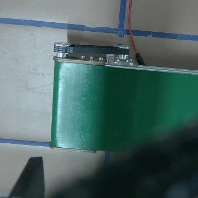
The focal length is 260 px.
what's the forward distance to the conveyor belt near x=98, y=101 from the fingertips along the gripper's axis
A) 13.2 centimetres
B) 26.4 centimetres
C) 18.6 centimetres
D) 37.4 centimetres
B
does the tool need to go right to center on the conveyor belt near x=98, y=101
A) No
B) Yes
A
